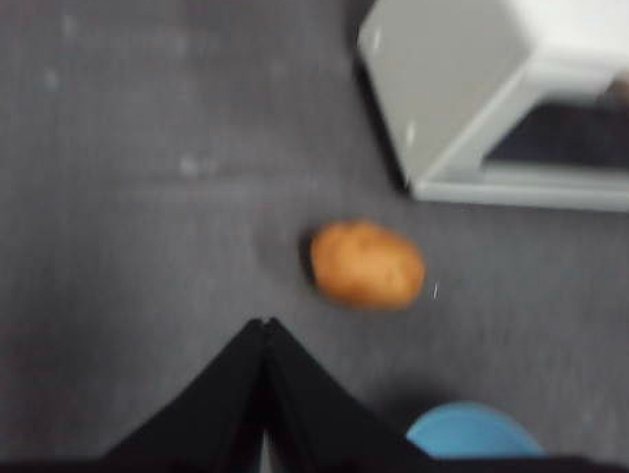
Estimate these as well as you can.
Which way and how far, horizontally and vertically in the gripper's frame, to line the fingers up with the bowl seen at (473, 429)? Right: 13.8 centimetres, then down: 20.7 centimetres.
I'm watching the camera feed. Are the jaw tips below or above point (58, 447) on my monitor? Above.
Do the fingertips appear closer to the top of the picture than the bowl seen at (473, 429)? Yes.
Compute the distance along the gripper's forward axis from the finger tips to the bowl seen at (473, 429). 23.3 centimetres.
